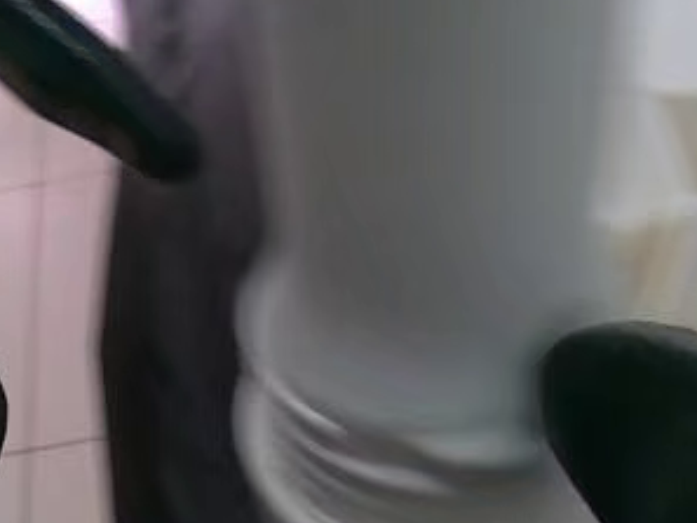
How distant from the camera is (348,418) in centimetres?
12.3

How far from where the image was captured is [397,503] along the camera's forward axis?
0.12 metres

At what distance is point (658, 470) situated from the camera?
0.09 meters

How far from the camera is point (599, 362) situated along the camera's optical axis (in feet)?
0.32

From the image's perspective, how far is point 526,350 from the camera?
0.12m

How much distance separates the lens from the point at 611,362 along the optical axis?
0.10 meters

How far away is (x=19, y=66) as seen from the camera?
0.643 ft

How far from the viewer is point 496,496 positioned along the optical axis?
122 mm

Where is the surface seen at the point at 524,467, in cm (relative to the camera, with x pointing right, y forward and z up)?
(2.1, 12.0, -2.5)

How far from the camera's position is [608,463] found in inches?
3.68
